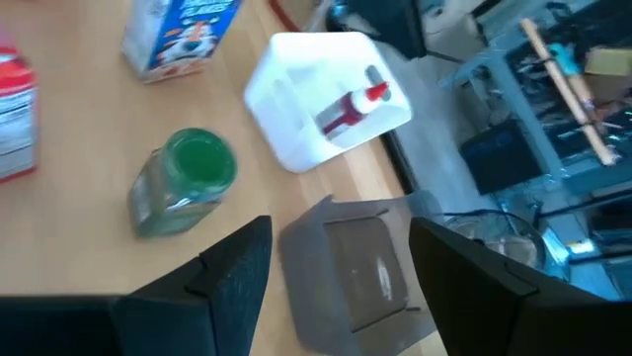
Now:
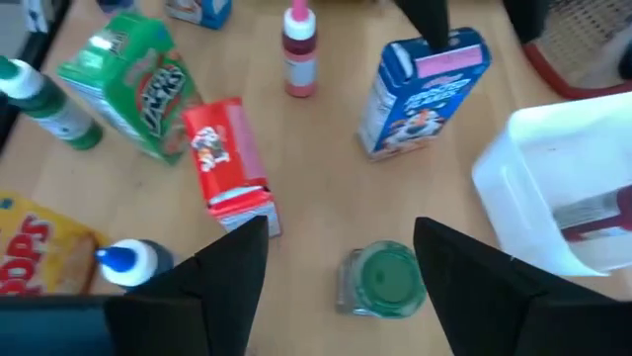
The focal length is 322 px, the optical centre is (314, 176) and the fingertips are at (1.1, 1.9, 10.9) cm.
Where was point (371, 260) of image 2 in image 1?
[182, 145]
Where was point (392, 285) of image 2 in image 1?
[207, 166]
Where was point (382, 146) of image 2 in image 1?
[157, 63]
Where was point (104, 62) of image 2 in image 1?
out of view
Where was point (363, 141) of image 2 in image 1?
[133, 59]
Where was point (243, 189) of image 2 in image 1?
out of view
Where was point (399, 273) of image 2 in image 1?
[211, 155]
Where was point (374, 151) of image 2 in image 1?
[148, 69]
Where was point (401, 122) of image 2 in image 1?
[177, 32]
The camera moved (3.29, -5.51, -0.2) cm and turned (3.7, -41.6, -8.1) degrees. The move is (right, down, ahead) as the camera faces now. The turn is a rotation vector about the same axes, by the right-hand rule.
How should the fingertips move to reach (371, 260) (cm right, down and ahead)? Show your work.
Match in image 1: (182, 145)
Lens distortion: small
Corrected for the turn = (182, 145) rotated by (-3.7, 41.6, 8.1) degrees = (430, 166)
Shift in y = 166 − 260 = -94 px
Pixels from centre = 166 − 176 = -10 px
Depth = (focal length × move down − pixels from centre × move ahead) ÷ shift = (322 × (-5.51) − (-10) × (-0.2)) ÷ (-94) = (-1774.22 − 2) ÷ (-94) = -1776.22 ÷ (-94) = 18.9 cm
Right of the camera = (x − centre x) × depth ÷ focal length = (371 − 314) × 18.9 ÷ 322 = 3.3 cm
Down from the camera = (y − centre y) × depth ÷ focal length = (260 − 176) × 18.9 ÷ 322 = 4.9 cm
From the fingertips = (right, down, depth) − fingertips = (3.3, 4.9, 18.9) − (1.1, 1.9, 10.9) = (2.2, 3.0, 8.0) cm
Between the fingers? no
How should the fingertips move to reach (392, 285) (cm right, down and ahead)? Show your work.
Match in image 1: (207, 166)
Lens distortion: small
Corrected for the turn = (207, 166) rotated by (-3.7, 41.6, 8.1) degrees = (452, 190)
Shift in y = 190 − 285 = -95 px
Pixels from centre = 190 − 176 = 14 px
Depth = (focal length × move down − pixels from centre × move ahead) ÷ shift = (322 × (-5.51) − 14 × (-0.2)) ÷ (-95) = (-1774.22 − (-2.8)) ÷ (-95) = -1771.42 ÷ (-95) = 18.6 cm
Right of the camera = (x − centre x) × depth ÷ focal length = (392 − 314) × 18.6 ÷ 322 = 4.5 cm
Down from the camera = (y − centre y) × depth ÷ focal length = (285 − 176) × 18.6 ÷ 322 = 6.3 cm
From the fingertips = (right, down, depth) − fingertips = (4.5, 6.3, 18.6) − (1.1, 1.9, 10.9) = (3.4, 4.4, 7.7) cm
Between the fingers? no
